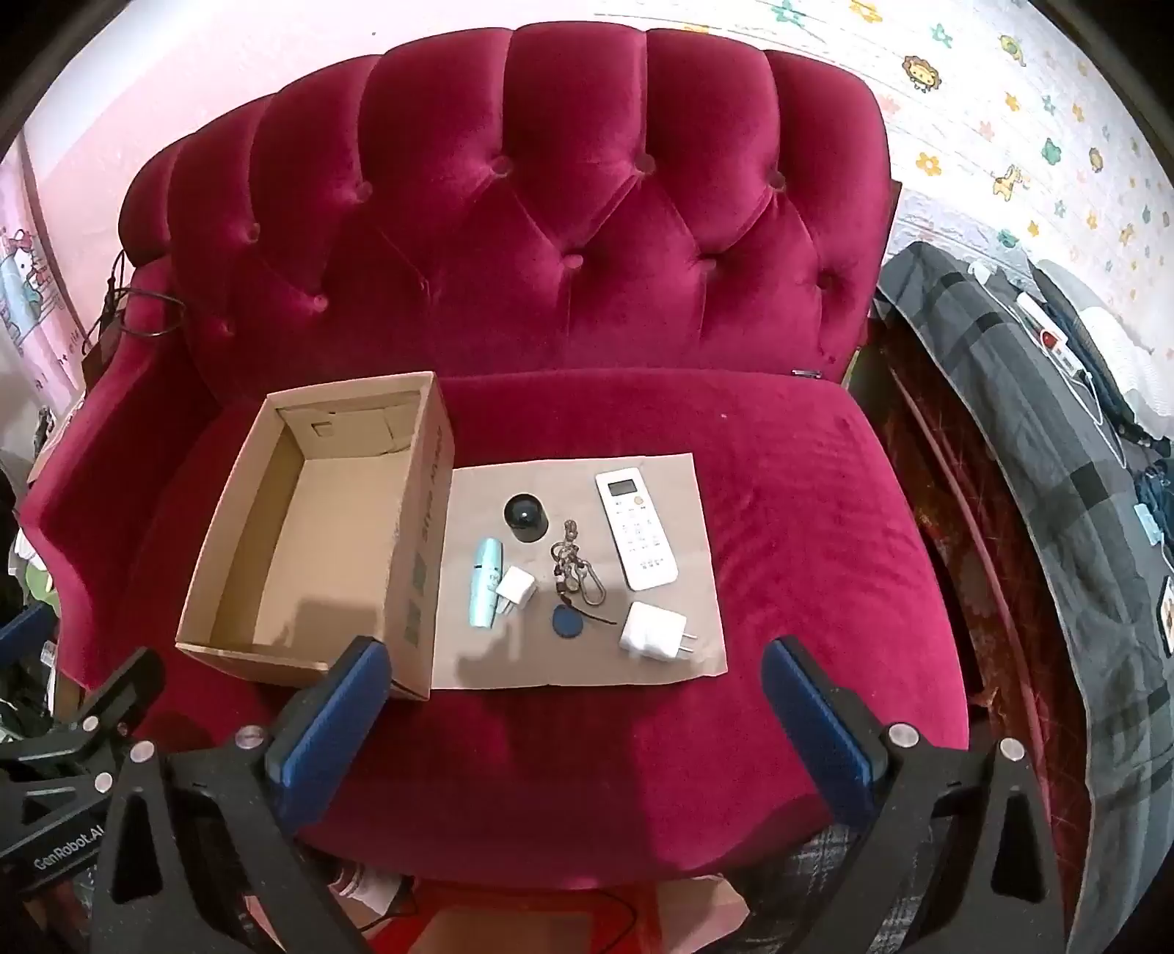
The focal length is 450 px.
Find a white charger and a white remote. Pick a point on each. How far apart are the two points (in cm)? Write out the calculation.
White charger: at (654, 630), depth ≈ 37.1 cm
White remote: at (650, 564), depth ≈ 40.3 cm
Difference in the image plane ≈ 5.3 cm
Depth difference = 40.3 - 37.1 = 3.2 cm
Total distance = √(difference in the image plane² + depth difference²) = √(5.3² + 3.2²) = 6.2 cm
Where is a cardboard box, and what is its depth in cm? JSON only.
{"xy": [323, 541], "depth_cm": 43.7}
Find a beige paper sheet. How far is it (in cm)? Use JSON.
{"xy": [515, 654], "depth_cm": 37.9}
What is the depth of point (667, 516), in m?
0.45
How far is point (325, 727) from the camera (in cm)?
7.2
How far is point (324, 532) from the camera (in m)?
0.44
